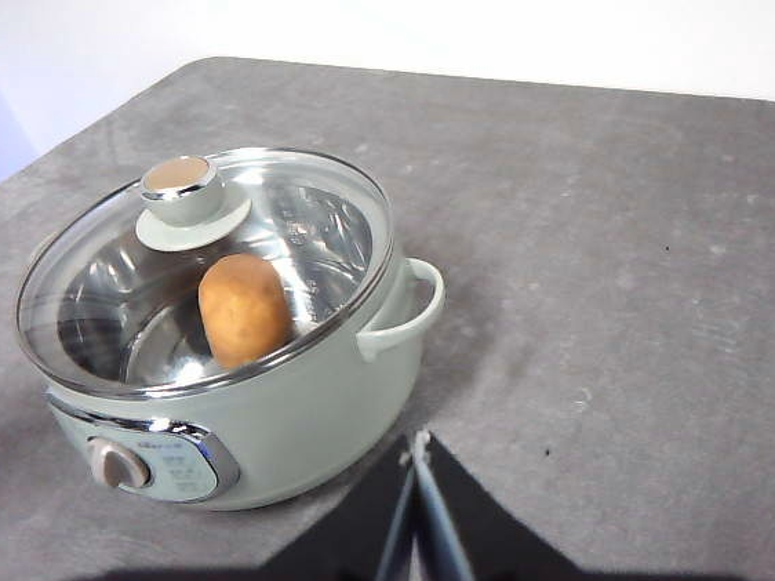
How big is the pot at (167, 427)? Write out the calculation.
True size ≈ 23.8 cm
Edge pixels: (69, 442), (389, 216)
Size in pixels = √((389 - 69)² + (442 - 216)²) = 392 px
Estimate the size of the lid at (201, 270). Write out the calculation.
True size ≈ 23.3 cm
Edge pixels: (17, 314), (389, 227)
Size in pixels = √((389 - 17)² + (314 - 227)²) = 382 px
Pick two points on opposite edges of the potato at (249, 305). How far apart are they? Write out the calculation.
True size ≈ 5.6 cm
Edge pixels: (203, 321), (282, 294)
Size in pixels = √((282 - 203)² + (321 - 294)²) = 83 px
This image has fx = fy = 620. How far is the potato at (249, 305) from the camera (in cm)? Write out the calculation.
Depth = focal length × true size / size in pixels = 620 × 5.6 / 83 = 41.8 cm
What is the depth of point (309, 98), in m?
0.868
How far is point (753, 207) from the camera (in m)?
0.569
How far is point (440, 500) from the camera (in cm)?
9.8
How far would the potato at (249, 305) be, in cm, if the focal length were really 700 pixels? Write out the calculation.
Depth = focal length × true size / size in pixels = 700 × 5.6 / 83 = 47.2 cm
